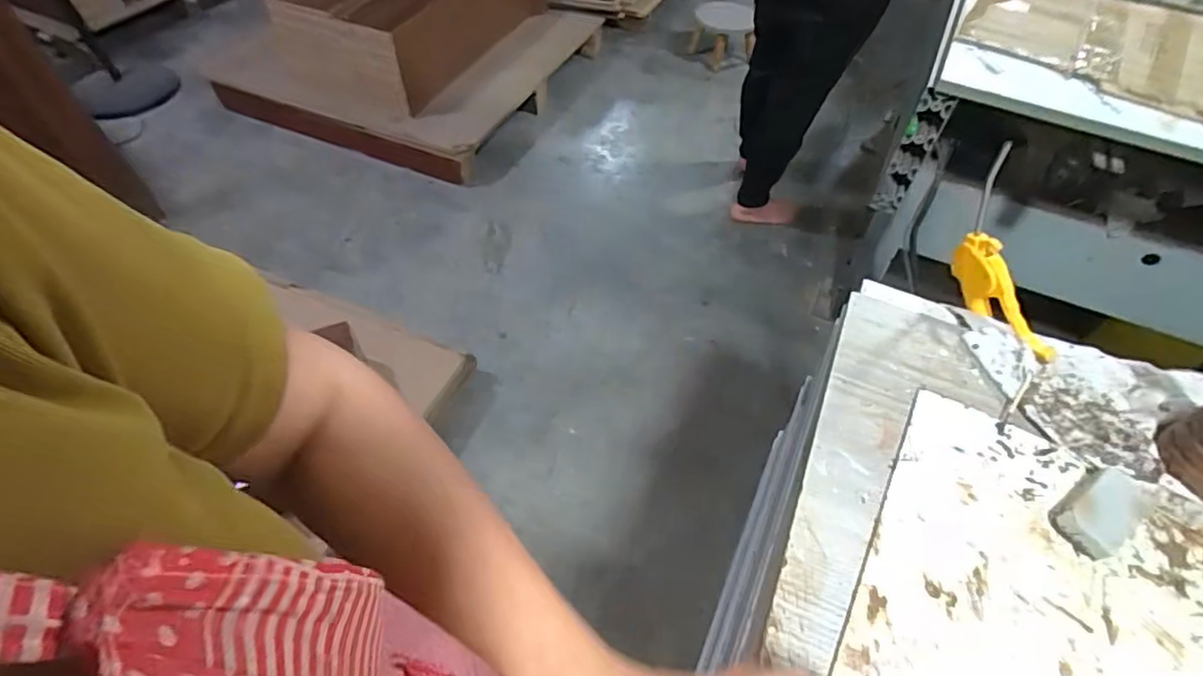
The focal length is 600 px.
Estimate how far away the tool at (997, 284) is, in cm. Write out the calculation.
Edges: (975, 231), (1039, 362)
Physical span across the view: about 13.7 cm
Span in pixels = sqrt((1039 - 975)^2 + (362 - 231)^2) = 146 px
Distance from the camera = focal length * physical span / span in pixels = 600 * 13.7 / 146 = 56.3 cm
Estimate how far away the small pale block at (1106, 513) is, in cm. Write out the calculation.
Edges: (1137, 481), (1073, 548)
Physical span across the view: about 6.7 cm
Span in pixels = sqrt((1137 - 1073)^2 + (548 - 481)^2) = 93 px
Distance from the camera = focal length * physical span / span in pixels = 600 * 6.7 / 93 = 43.2 cm
